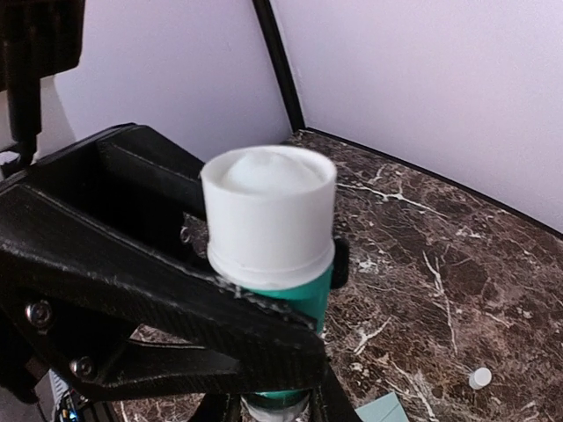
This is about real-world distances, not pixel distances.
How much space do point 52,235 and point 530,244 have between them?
1.847ft

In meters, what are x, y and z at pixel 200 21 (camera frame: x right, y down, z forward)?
(-0.156, -0.407, 0.546)

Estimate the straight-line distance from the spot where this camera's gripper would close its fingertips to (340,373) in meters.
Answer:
0.305

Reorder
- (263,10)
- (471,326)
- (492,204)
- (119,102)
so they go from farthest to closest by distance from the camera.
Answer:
(263,10)
(119,102)
(492,204)
(471,326)

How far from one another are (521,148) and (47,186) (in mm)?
566

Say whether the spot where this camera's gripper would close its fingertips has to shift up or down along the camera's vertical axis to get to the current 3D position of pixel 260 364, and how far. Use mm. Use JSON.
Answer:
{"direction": "up", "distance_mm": 26}

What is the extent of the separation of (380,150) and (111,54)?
0.607 m

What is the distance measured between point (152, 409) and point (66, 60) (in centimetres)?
9.6

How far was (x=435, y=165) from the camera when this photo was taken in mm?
547

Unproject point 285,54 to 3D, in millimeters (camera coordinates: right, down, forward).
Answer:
(31, -395, 690)

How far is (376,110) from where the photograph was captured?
59.1cm

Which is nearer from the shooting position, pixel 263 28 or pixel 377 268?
pixel 377 268

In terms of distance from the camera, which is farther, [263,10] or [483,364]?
[263,10]

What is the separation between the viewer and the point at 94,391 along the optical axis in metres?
0.062

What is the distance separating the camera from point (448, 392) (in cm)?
27.8

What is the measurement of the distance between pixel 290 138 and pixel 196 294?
0.753 m

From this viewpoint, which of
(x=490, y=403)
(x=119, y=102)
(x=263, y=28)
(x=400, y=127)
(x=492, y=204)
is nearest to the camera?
(x=490, y=403)

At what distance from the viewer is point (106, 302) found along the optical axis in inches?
1.72

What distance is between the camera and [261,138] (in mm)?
784

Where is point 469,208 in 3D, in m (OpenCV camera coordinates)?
(0.346, -0.005, 0.456)

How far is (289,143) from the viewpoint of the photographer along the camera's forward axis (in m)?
0.749

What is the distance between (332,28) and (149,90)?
0.396m

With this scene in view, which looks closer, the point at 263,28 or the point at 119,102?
the point at 119,102

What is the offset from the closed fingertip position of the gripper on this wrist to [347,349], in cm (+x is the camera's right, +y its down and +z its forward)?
(9.9, 13.0, 26.9)

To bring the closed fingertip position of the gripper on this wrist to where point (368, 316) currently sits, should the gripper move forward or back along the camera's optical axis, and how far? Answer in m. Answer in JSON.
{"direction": "forward", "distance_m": 0.294}

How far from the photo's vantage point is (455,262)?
1.309 feet

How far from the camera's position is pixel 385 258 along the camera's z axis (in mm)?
445
